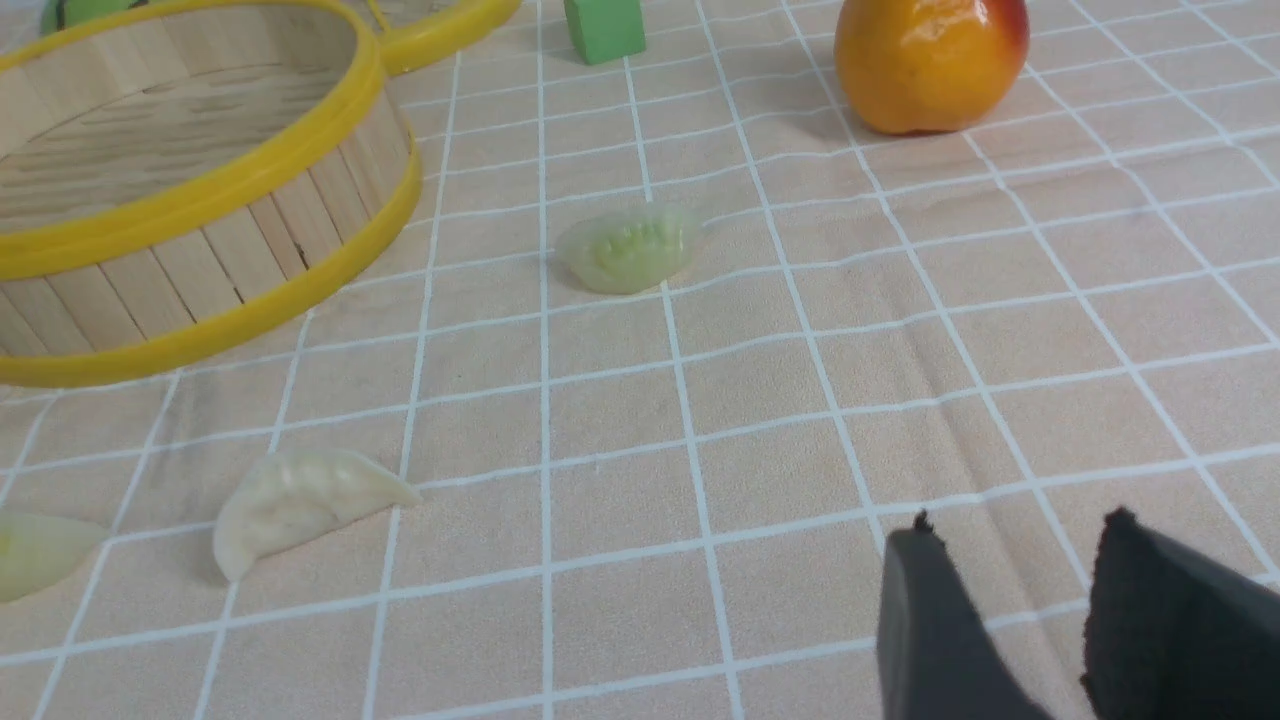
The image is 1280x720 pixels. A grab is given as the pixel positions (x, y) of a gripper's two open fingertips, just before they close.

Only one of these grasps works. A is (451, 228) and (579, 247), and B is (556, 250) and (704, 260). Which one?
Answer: B

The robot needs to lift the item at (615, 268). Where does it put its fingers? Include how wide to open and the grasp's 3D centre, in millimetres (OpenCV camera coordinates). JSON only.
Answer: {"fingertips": [[608, 310], [657, 192]], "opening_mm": 80, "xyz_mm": [-10, -53, 371]}

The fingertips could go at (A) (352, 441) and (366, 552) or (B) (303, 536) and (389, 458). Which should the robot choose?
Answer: A

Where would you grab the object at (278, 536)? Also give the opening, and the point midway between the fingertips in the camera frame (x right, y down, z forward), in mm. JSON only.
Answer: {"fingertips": [[179, 563], [451, 472]], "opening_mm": 86, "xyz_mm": [-107, 44, 287]}

